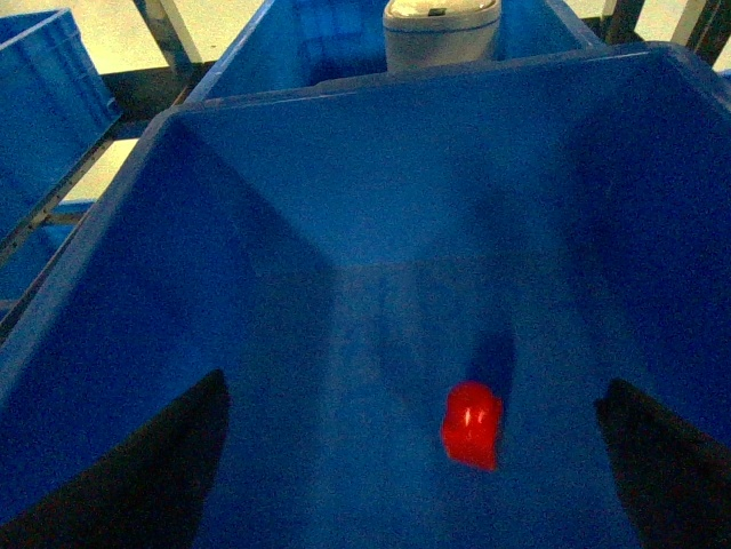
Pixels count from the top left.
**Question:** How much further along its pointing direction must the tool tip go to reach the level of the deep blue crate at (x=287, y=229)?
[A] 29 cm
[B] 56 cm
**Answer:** A

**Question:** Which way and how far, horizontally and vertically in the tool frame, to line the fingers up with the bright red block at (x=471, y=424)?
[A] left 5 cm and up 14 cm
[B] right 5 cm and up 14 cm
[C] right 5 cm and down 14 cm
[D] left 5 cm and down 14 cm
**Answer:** C

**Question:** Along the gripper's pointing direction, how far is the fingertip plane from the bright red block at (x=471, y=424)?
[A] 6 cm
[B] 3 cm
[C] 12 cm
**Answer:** C

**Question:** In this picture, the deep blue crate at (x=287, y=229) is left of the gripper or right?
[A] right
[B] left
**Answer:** B

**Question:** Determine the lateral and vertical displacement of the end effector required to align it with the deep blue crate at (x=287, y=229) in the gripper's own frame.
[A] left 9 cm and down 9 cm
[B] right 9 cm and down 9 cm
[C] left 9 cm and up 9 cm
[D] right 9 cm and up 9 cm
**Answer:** A

